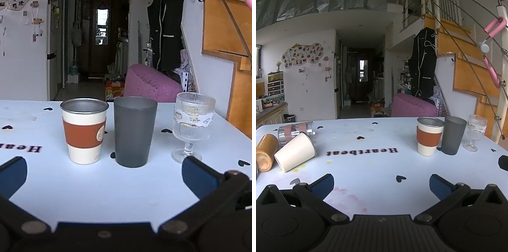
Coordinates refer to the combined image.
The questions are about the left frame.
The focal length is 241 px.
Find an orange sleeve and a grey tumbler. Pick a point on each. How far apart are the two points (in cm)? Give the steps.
Orange sleeve: at (83, 130), depth ≈ 39.2 cm
Grey tumbler: at (134, 131), depth ≈ 39.1 cm
Difference across the image ≈ 8.3 cm
Depth difference = 39.2 - 39.1 = 0.1 cm
Total distance = sqrt(difference across the image^2 + depth difference^2) = sqrt(8.3^2 + 0.1^2) = 8.3 cm
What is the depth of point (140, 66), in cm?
155.5
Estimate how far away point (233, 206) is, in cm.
6.7
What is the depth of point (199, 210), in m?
0.06
